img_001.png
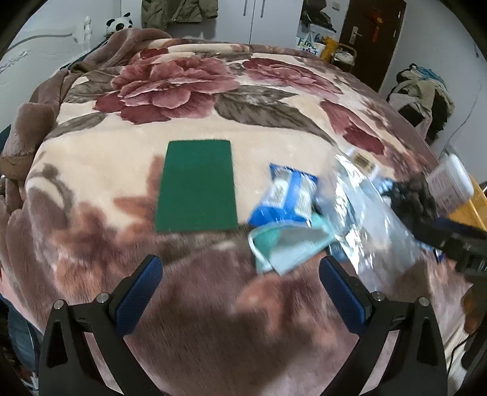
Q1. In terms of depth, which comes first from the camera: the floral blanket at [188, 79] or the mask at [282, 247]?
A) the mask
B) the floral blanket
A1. A

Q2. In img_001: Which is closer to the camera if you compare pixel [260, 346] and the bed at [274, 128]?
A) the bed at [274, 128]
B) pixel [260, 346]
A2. B

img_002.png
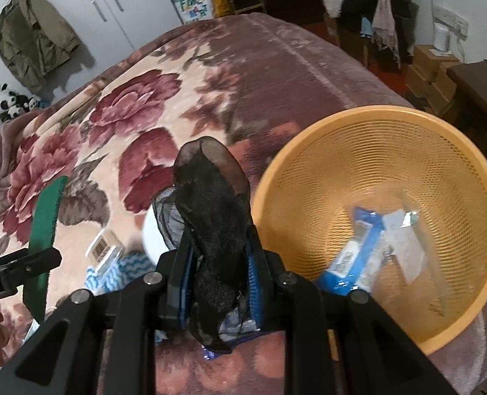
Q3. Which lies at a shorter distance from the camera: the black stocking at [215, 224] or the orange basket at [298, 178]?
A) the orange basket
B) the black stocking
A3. B

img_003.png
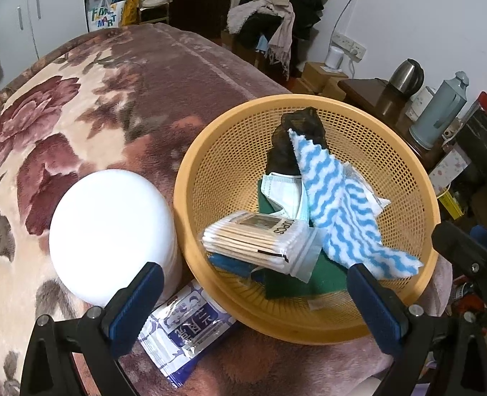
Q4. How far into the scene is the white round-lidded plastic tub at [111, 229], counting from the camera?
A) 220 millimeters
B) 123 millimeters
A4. B

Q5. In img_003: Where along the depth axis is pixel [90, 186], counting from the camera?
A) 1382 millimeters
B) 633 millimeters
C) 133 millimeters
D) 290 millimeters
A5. C

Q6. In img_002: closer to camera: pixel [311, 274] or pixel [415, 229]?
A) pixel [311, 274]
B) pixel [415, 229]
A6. B

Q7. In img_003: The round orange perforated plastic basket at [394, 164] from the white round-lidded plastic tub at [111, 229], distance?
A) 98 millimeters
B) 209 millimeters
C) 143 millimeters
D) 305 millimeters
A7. D

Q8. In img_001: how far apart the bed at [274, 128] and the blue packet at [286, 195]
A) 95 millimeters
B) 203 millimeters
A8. B

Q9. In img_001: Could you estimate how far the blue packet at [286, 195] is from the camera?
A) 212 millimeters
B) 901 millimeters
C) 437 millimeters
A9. A

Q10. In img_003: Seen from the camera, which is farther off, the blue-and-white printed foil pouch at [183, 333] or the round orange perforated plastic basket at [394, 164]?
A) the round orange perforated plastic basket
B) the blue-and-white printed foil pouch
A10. A

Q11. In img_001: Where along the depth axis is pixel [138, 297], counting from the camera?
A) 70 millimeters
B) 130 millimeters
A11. A

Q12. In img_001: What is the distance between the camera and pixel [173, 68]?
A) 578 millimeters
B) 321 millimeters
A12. A

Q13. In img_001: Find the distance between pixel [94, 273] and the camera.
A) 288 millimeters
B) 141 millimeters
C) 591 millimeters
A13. B

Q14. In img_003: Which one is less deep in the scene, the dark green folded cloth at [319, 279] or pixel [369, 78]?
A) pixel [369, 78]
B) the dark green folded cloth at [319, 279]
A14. B

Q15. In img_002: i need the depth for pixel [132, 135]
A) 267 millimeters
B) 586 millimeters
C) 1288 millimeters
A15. B

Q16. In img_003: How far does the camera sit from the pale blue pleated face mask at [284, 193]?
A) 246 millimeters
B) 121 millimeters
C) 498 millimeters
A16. A

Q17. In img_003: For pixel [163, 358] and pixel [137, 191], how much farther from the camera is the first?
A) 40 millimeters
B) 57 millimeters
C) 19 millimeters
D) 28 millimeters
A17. A

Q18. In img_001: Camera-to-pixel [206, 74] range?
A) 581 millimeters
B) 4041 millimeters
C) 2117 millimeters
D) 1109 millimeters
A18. A

